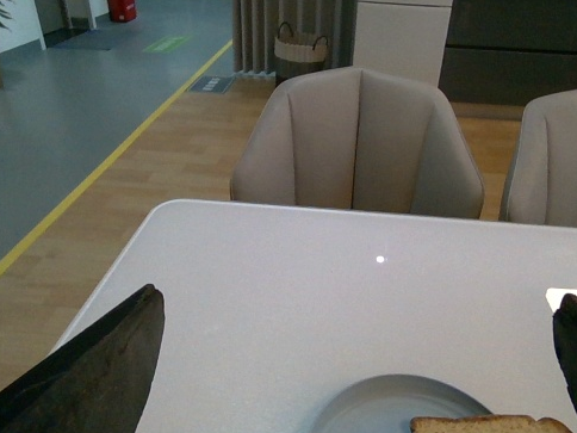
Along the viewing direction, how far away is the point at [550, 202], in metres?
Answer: 0.901
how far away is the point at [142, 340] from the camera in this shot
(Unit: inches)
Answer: 3.6
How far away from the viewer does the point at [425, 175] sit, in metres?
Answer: 0.894
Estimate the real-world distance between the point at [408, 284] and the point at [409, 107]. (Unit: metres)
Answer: 0.359
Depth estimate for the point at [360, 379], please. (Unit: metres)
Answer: 0.516
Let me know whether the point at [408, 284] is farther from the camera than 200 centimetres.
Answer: No.
